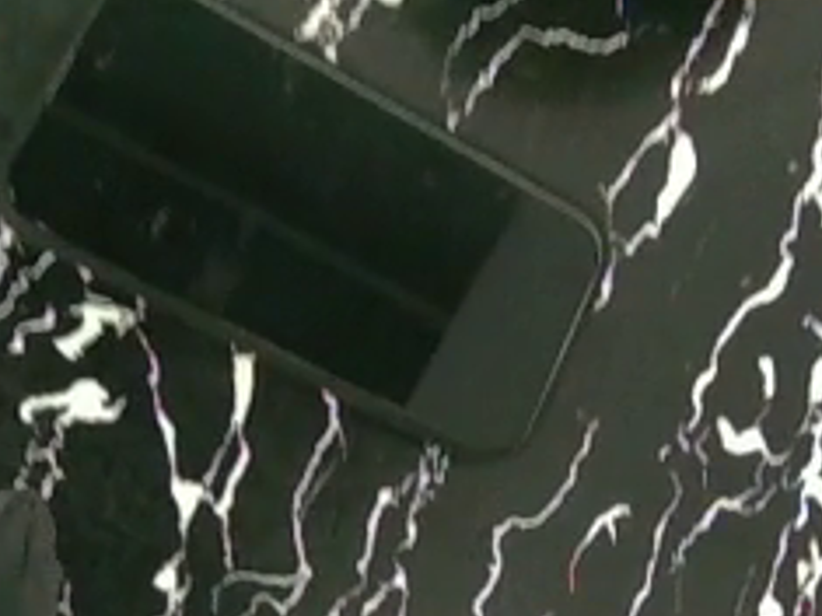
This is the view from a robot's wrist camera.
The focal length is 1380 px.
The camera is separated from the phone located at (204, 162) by 335 millimetres.
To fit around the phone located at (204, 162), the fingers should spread 72 millimetres.
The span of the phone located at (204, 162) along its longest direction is 149 millimetres.
